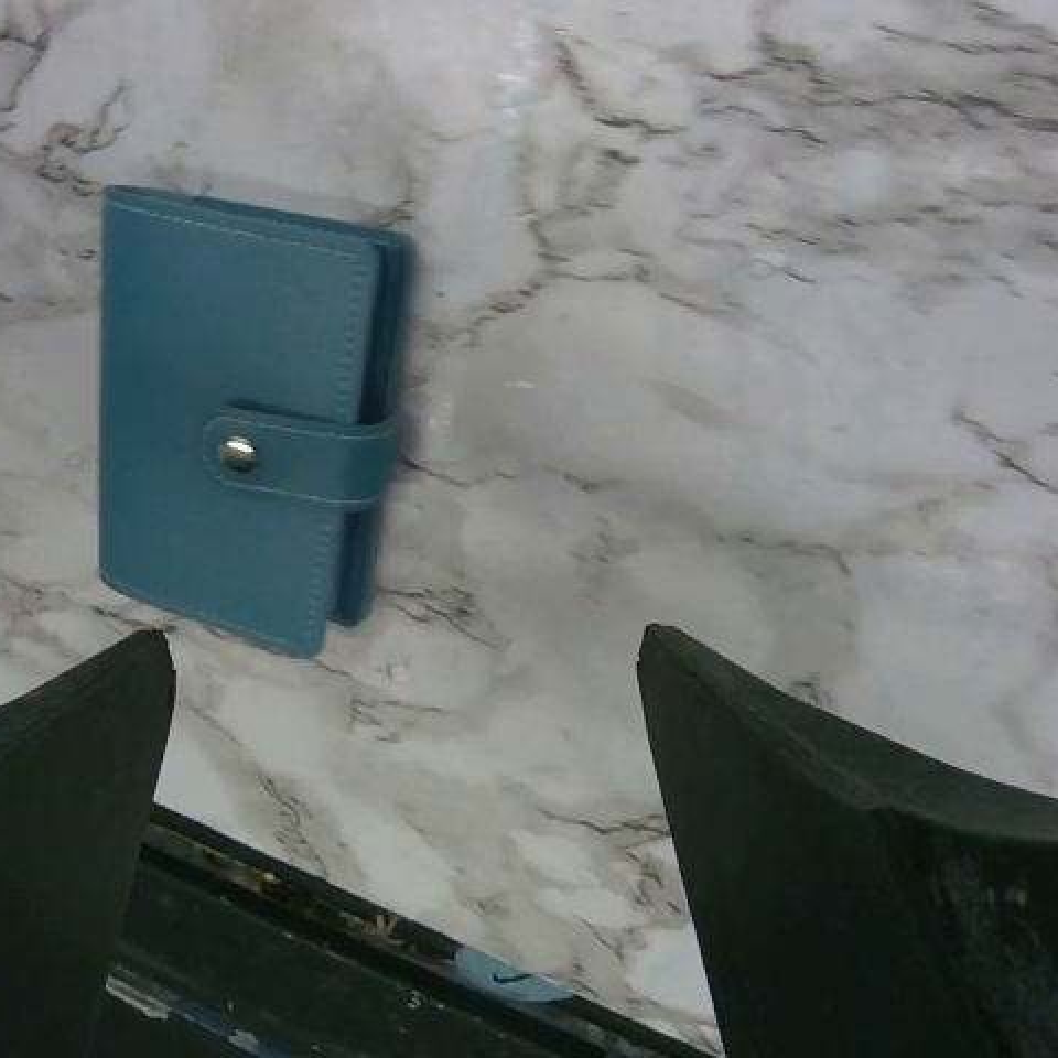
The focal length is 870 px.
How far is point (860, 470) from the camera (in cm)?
18.7
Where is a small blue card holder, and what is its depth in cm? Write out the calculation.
Position in the image: (252, 336)
Edge pixels: (227, 628), (260, 208)
Apparent span = √((260 - 227)² + (628 - 208)²) = 421 px
Actual span ≈ 10.6 cm
Depth = focal length × actual span / apparent span = 870 × 10.6 / 421 = 21.9 cm
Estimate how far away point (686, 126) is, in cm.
17.5
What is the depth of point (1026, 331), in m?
0.168
